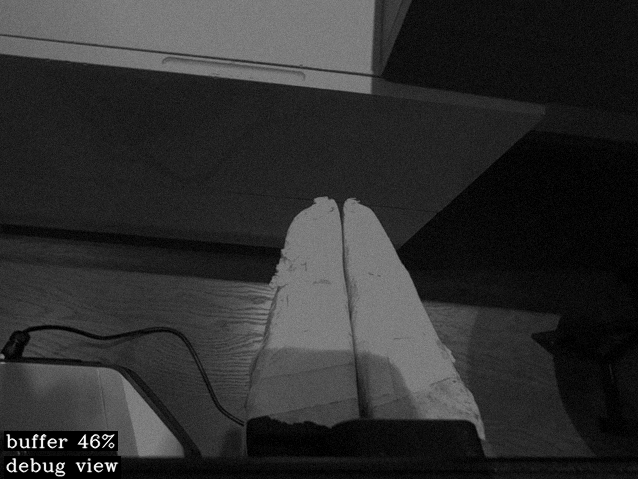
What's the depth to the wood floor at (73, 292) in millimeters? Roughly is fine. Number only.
842
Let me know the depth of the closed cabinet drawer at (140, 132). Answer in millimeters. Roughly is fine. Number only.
443
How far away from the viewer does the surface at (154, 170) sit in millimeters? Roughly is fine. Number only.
526
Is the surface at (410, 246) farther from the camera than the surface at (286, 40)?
yep
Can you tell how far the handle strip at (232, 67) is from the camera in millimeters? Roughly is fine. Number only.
356
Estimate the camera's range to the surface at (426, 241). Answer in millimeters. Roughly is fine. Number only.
944
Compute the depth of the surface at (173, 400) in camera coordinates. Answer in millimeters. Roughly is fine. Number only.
801
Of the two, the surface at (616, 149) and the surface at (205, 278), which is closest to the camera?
surface at (205, 278)
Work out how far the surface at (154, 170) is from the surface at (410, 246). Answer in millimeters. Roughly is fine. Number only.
582
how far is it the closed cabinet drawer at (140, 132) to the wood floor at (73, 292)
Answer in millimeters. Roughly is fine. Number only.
549
